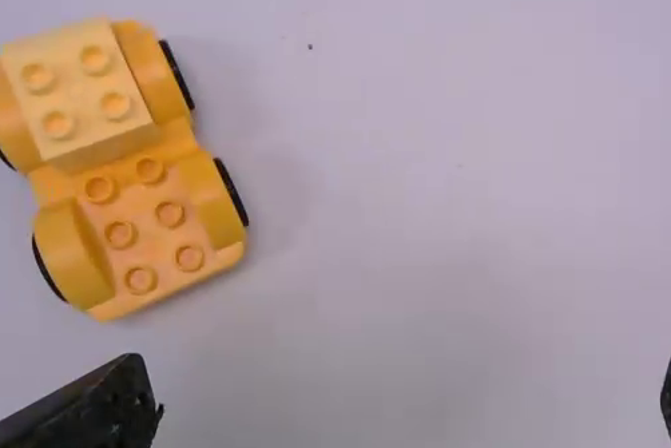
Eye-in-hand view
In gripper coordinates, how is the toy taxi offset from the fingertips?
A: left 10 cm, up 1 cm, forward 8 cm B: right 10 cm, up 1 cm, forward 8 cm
A
